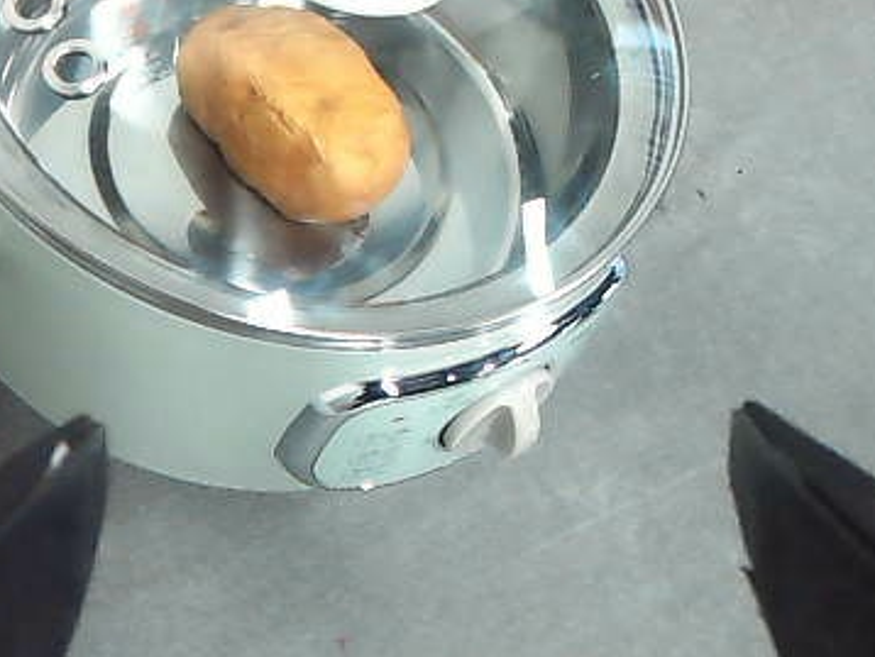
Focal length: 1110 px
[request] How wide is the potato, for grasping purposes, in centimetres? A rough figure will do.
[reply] 6 centimeters
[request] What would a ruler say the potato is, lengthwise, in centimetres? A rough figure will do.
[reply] 9 centimeters
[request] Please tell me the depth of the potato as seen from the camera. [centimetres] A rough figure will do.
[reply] 37 centimeters
